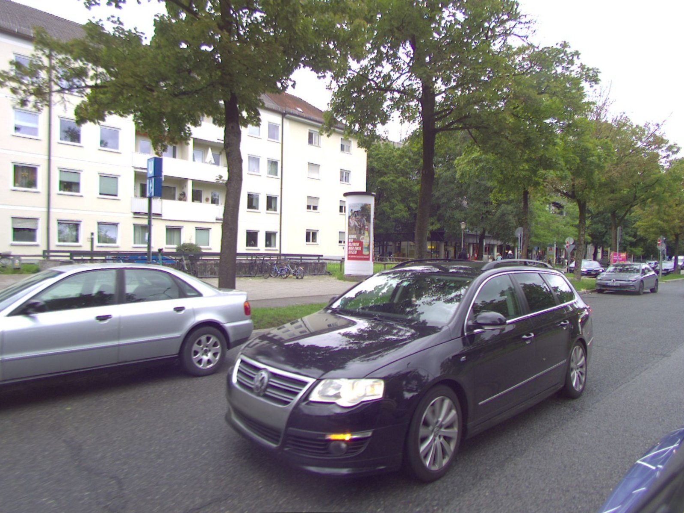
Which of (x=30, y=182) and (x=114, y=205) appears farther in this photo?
(x=114, y=205)

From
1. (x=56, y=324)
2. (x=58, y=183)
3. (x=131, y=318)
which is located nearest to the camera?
(x=56, y=324)

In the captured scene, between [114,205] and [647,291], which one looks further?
[114,205]

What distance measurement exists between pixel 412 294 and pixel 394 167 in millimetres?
43603

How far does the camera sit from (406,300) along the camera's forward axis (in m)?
5.19

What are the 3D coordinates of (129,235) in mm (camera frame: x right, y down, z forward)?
(-13884, -1290, 26783)

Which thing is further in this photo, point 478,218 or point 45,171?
point 478,218

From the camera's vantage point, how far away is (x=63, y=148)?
23.9 m

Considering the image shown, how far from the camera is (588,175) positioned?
18324mm

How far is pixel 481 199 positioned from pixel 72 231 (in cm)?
3552

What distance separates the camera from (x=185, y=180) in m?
30.0

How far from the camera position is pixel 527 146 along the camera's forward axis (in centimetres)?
1349

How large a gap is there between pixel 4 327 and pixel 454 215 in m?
46.0

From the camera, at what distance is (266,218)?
3465cm

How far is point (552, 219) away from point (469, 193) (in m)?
20.6

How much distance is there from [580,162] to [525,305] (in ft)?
49.2

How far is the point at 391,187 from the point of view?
45517 millimetres

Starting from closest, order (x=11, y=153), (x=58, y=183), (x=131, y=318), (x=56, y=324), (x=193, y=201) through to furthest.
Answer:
1. (x=56, y=324)
2. (x=131, y=318)
3. (x=11, y=153)
4. (x=58, y=183)
5. (x=193, y=201)

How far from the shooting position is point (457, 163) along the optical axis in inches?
792

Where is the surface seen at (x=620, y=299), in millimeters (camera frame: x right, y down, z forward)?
(10546, 1586, 17004)

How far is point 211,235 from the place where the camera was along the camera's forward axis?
3112cm

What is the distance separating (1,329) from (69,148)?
2517 centimetres

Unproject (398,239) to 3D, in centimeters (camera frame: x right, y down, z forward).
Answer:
(675, -200, 5200)
